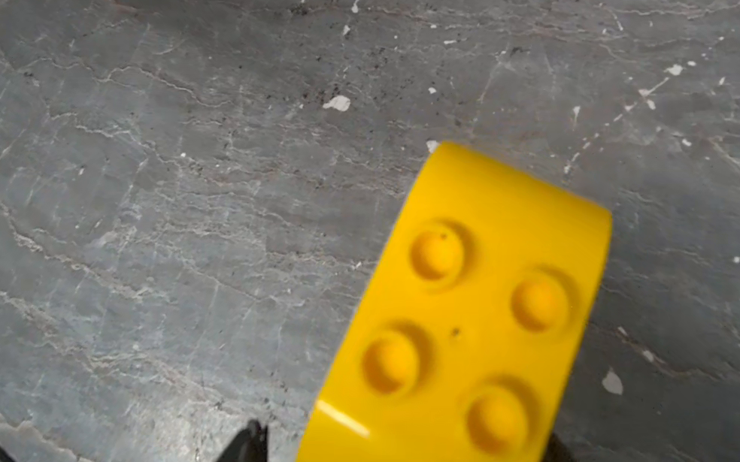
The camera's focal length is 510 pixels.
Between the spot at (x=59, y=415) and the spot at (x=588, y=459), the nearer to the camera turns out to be the spot at (x=588, y=459).
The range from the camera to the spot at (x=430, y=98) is 9 inches.
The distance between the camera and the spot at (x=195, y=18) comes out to 10 inches.
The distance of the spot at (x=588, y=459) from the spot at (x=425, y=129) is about 5 inches.
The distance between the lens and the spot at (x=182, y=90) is 10 inches.
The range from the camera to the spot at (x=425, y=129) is 9 inches.
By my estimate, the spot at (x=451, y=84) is 9 inches from the camera.
